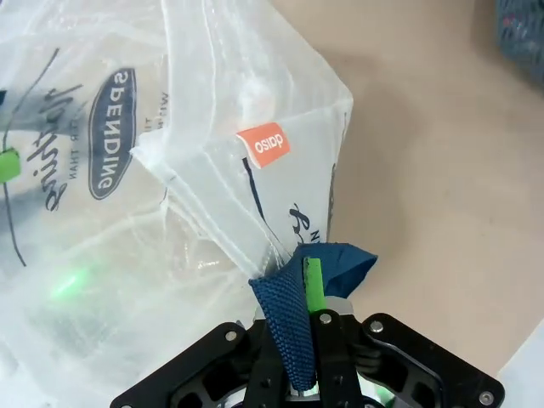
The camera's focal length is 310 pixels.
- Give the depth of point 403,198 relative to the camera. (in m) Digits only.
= 0.351
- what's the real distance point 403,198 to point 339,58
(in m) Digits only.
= 0.181
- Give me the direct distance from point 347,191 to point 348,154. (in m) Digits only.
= 0.045
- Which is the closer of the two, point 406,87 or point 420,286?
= point 406,87
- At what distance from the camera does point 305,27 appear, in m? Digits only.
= 0.307
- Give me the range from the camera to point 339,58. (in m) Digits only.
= 0.313
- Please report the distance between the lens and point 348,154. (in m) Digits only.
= 0.348
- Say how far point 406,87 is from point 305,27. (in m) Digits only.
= 0.133
